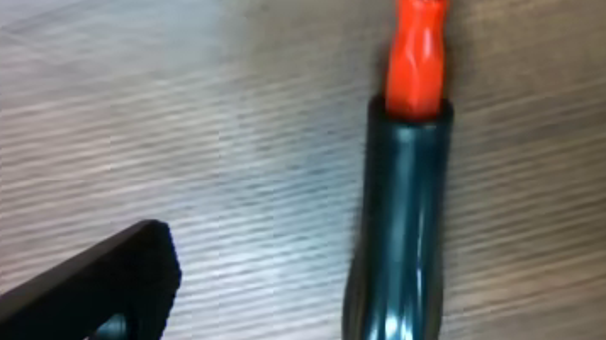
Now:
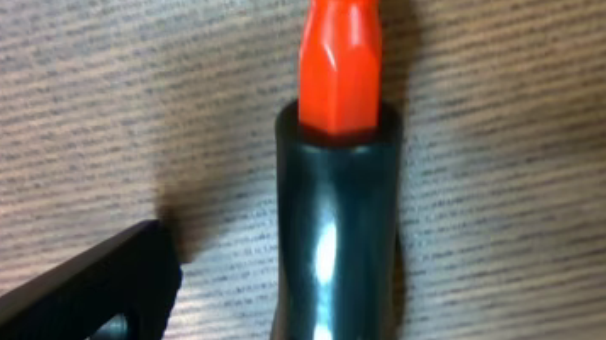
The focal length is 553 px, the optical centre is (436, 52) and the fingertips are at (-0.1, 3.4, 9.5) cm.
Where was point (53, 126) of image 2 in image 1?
[184, 120]
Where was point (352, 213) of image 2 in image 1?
[419, 173]
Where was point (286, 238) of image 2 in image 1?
[372, 189]
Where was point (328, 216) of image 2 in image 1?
[404, 172]
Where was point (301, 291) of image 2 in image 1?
[380, 230]
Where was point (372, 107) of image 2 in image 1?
[437, 101]
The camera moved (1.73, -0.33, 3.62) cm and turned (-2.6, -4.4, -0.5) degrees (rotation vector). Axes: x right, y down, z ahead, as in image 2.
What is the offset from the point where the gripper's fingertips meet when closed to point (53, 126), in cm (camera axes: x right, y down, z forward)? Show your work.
In image 1: (184, 120)
Lens distortion: small
With the camera's turn undone = (184, 120) rotated by (2.6, 4.4, 0.5) degrees = (234, 91)
Shift in x = 234 - 53 = 181 px
Pixels from centre = 234 - 436 = -202 px
Depth = (focal length · move right - pixels from centre · move ahead) / shift = (553 · 1.73 - (-202) · 3.62) / 181 = (956.69 - (-731.24)) / 181 = 1687.93 / 181 = 9.3 cm
Right of the camera = (x - centre x) · depth / focal length = (53 - 436) · 9.3 / 553 = -6.4 cm
Down from the camera = (y - centre y) · depth / focal length = (126 - 52) · 9.3 / 553 = 1.2 cm
From the fingertips = (right, down, depth) - fingertips = (-6.4, 1.2, 9.3) - (-0.1, 3.4, 9.5) = (-6.3, -2.2, -0.2) cm
Between the fingers? no
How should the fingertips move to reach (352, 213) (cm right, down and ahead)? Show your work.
In image 1: (419, 173)
Lens distortion: small
With the camera's turn undone = (419, 173) rotated by (2.6, 4.4, 0.5) degrees = (461, 147)
Shift in x = 461 - 352 = 109 px
Pixels from centre = 461 - 436 = 25 px
Depth = (focal length · move right - pixels from centre · move ahead) / shift = (553 · 1.73 - 25 · 3.62) / 109 = (956.69 - 90.5) / 109 = 866.19 / 109 = 7.9 cm
Right of the camera = (x - centre x) · depth / focal length = (352 - 436) · 7.9 / 553 = -1.2 cm
Down from the camera = (y - centre y) · depth / focal length = (213 - 52) · 7.9 / 553 = 2.3 cm
From the fingertips = (right, down, depth) - fingertips = (-1.2, 2.3, 7.9) - (-0.1, 3.4, 9.5) = (-1.1, -1.1, -1.6) cm
Between the fingers? maybe
